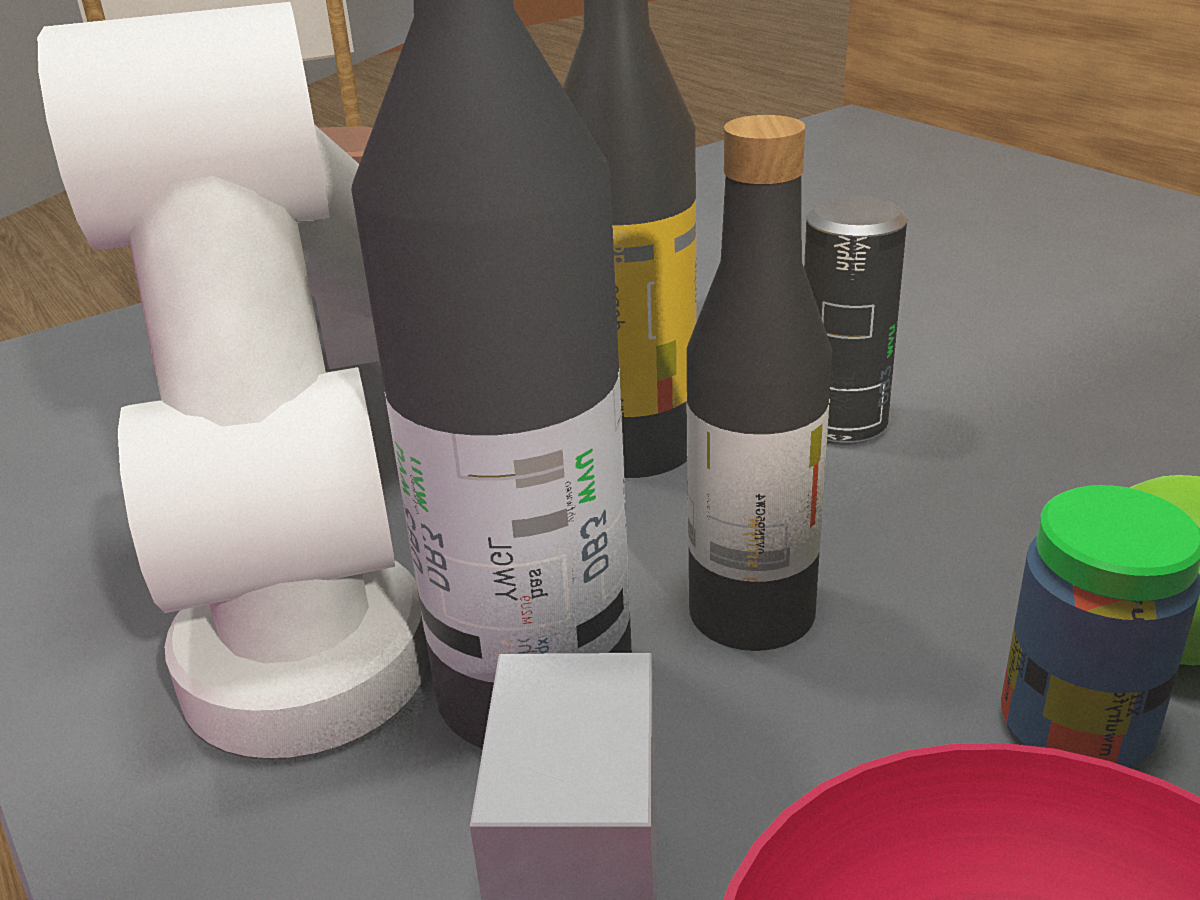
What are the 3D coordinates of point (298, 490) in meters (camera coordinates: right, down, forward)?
(-0.114, 0.015, 0.441)

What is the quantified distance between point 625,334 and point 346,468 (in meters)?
0.209

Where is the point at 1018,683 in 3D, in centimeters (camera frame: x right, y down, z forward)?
(16.6, 9.3, 46.2)

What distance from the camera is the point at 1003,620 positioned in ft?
1.771

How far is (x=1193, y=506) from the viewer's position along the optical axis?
480 mm

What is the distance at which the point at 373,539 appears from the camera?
45.7 cm

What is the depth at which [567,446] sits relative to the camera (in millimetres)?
412

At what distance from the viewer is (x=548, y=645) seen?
45.3cm

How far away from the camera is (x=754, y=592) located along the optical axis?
0.513m

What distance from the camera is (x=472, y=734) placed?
48.6 centimetres

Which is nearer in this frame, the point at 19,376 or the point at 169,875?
the point at 169,875

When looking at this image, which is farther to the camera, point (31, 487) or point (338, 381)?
point (31, 487)

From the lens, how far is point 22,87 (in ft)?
11.262

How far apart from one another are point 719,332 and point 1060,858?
225mm

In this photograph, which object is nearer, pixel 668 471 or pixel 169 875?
pixel 169 875

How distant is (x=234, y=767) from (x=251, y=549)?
10.5 centimetres

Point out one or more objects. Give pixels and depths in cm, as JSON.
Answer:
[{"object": "jar", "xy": [1102, 623], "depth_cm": 41.8}, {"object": "can", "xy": [857, 306], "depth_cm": 62.6}]

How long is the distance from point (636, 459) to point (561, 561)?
221 mm
